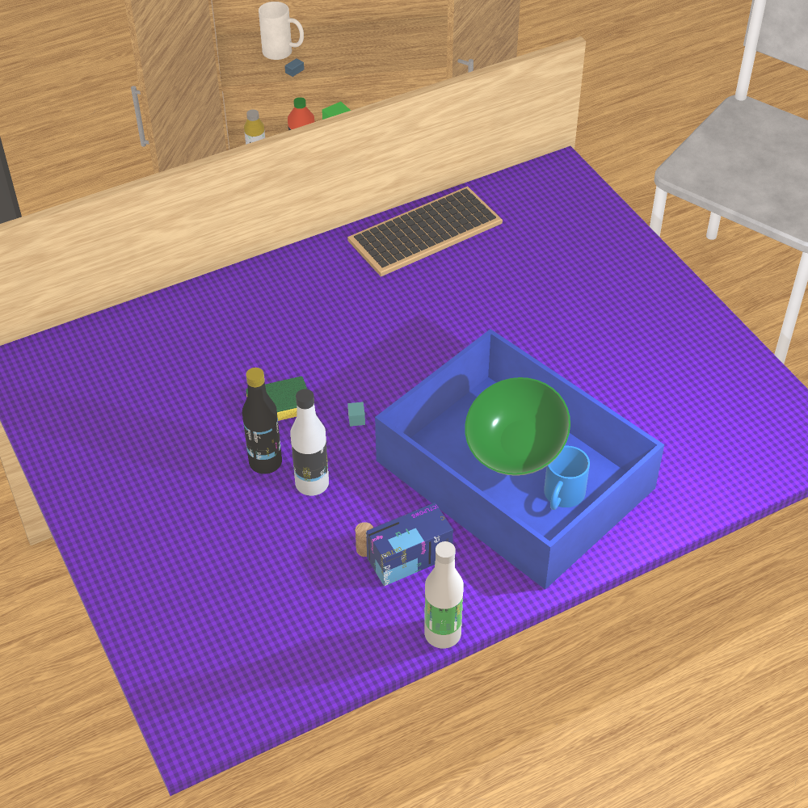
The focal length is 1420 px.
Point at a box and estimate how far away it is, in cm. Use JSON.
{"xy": [407, 543], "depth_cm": 234.0}
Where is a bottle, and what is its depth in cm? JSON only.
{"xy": [443, 599], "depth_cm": 219.5}
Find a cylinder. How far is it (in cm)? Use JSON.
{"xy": [362, 538], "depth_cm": 238.1}
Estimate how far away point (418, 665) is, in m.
2.278
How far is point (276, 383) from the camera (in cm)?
264.5
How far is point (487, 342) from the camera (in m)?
2.613
